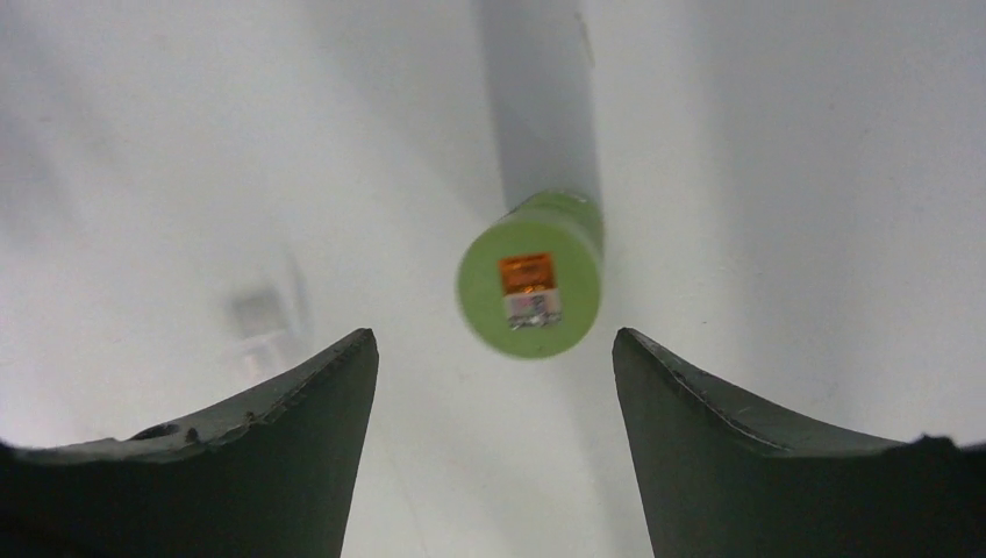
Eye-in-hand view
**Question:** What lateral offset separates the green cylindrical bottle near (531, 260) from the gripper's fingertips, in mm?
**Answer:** 12 mm to the right

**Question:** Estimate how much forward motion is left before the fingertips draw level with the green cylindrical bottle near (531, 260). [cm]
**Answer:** 2.8 cm

